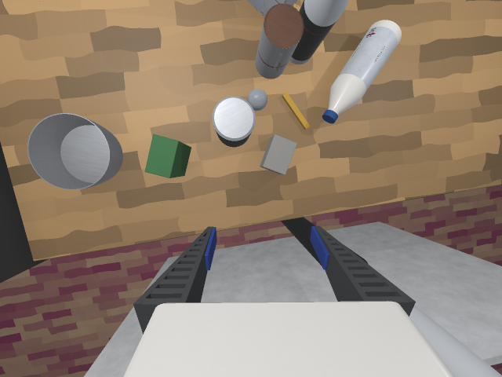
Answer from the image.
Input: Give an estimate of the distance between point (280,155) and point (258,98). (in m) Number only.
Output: 0.122
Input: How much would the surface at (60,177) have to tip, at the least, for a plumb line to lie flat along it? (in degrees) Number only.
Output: 8
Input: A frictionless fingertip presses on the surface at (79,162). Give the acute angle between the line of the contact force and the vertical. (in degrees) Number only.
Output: 0
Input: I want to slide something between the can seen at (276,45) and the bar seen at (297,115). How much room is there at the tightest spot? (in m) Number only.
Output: 0.038
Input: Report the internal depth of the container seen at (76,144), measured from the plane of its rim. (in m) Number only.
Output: 0.057
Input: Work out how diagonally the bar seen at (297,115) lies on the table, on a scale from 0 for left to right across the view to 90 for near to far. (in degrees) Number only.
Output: 52
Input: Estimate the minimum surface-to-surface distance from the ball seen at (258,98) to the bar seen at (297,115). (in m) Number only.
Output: 0.040
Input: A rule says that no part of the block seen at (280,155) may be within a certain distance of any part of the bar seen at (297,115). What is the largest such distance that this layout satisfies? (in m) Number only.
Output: 0.049
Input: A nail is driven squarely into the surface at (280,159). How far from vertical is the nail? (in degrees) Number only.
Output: 0
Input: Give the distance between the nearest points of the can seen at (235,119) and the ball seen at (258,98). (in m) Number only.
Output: 0.020
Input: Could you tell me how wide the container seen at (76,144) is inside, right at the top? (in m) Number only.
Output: 0.135
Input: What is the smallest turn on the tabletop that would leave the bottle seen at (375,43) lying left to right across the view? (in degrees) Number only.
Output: 56
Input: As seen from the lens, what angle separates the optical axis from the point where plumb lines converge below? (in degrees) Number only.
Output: 8
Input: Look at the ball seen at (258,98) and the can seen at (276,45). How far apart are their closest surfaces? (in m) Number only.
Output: 0.034
